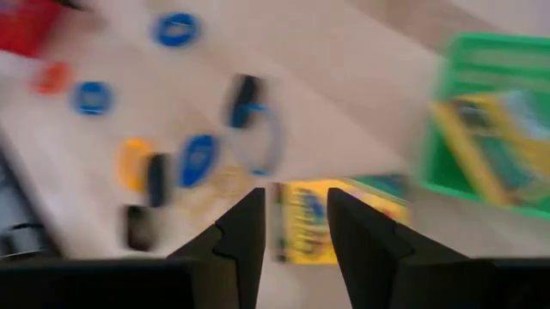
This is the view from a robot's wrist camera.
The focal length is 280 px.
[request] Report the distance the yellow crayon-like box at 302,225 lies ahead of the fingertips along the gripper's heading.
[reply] Roughly 11.2 cm.
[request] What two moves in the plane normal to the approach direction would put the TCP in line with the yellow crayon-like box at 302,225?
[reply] Right by 1.5 cm and down by 9.0 cm.
